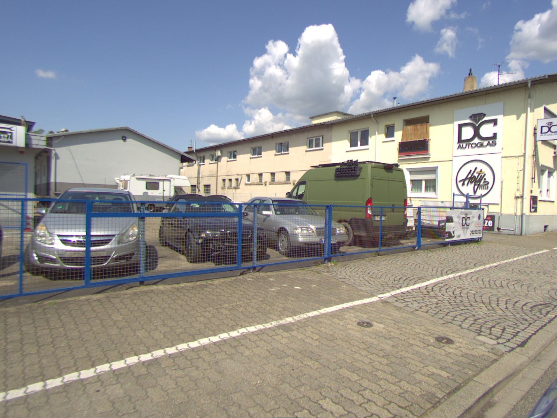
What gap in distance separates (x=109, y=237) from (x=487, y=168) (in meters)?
18.6

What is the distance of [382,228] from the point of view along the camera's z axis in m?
8.88

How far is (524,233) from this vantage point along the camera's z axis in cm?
1623

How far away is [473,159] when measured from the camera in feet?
59.9

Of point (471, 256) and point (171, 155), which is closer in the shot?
point (471, 256)

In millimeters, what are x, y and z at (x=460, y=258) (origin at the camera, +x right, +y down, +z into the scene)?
(4691, 1230, 8737)

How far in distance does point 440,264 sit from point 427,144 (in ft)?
46.9

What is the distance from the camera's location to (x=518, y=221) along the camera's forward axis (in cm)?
1660

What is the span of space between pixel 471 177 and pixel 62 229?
1892 centimetres

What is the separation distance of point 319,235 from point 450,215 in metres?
5.58

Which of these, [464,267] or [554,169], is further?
[554,169]

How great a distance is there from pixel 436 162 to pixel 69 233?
63.4 ft

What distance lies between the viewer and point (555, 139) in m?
18.3

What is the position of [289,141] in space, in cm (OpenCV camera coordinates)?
(98, -580, 3056)

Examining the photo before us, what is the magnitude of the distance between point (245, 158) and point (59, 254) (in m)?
32.0

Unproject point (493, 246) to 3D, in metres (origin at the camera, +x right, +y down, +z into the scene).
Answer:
(7.26, 1.21, 11.43)

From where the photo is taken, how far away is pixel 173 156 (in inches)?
1374

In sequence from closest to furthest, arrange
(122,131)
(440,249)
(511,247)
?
(440,249) → (511,247) → (122,131)

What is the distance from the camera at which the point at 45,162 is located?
3277 centimetres

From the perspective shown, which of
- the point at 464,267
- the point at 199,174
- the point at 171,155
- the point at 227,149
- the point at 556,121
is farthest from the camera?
the point at 199,174

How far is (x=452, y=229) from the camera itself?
11304mm

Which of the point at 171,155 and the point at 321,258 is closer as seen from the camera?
the point at 321,258

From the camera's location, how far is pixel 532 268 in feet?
25.4
